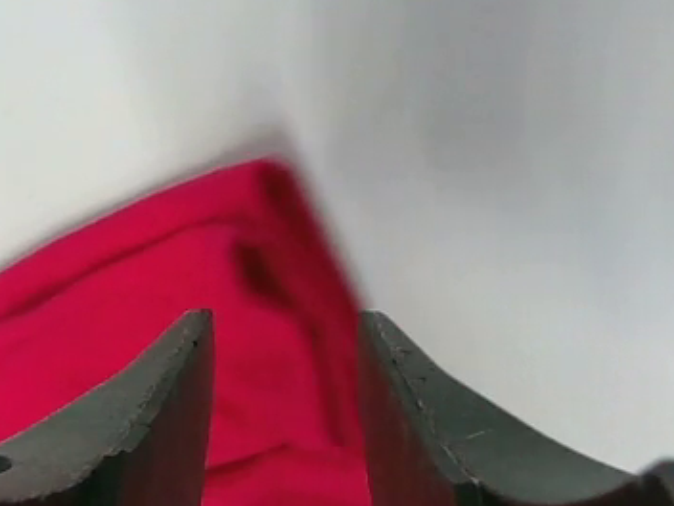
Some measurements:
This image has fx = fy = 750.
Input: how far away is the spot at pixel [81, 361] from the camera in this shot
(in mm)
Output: 233 mm
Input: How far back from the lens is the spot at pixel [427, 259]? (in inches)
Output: 7.5 in
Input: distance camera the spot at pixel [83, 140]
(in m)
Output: 0.217 m
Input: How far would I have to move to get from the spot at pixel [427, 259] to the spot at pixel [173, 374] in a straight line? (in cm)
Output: 9.8 cm
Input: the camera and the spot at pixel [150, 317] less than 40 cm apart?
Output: yes
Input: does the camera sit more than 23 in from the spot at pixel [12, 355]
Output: no
